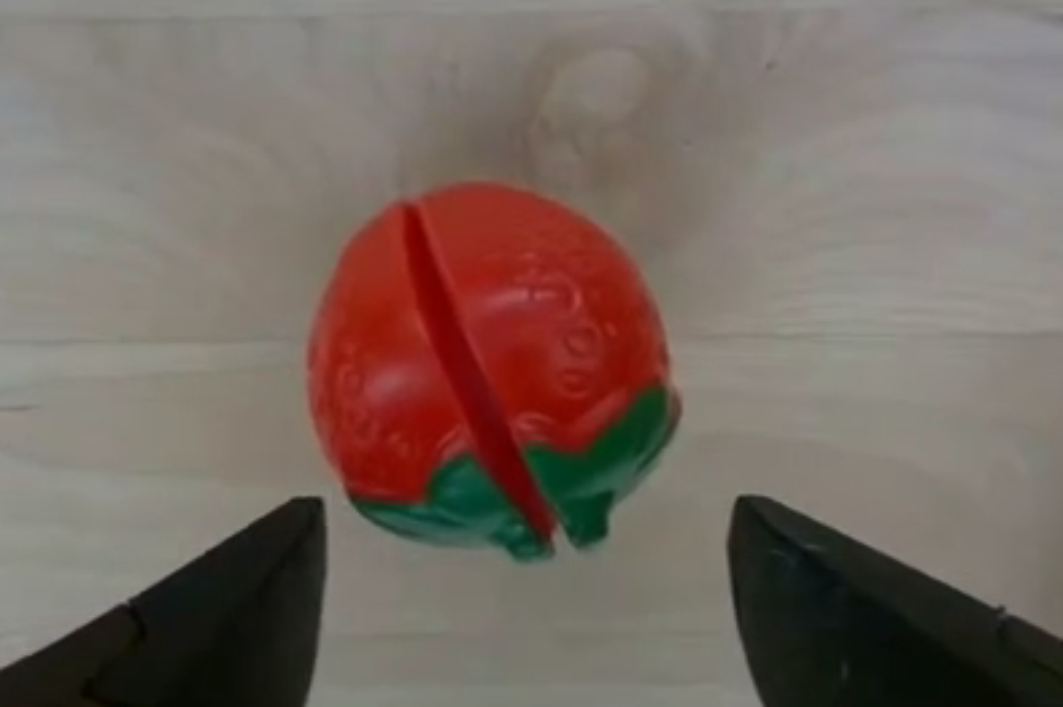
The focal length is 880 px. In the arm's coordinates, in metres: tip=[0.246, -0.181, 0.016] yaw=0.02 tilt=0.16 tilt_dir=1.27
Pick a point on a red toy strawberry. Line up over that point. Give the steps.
Red toy strawberry: at (489, 387)
Going straight down, the gripper lands at: (510, 525)
Error right in the picture ≈ -0.005 m
Error up in the picture ≈ 0.021 m
Picture right, in the arm's axes = (cos(yaw), sin(yaw)) = (cos(0.02), sin(0.02)) = (1.000, 0.020)
Picture up, in the arm's axes = (-sin(yaw), cos(yaw)) = (-0.020, 1.000)
Move = error right × picture right + error up × picture up = -0.005 × (1.000, 0.020) + 0.021 × (-0.020, 1.000) = (-0.005, 0.021) m
New position = tip + move = (0.246, -0.181) + (-0.005, 0.021) = (0.241, -0.160) m
Distance to move = √((-0.005)² + 0.021²) = 0.022 m
Already lined up (within 0.02 m)? 0.022 ≥ 0.02, so no
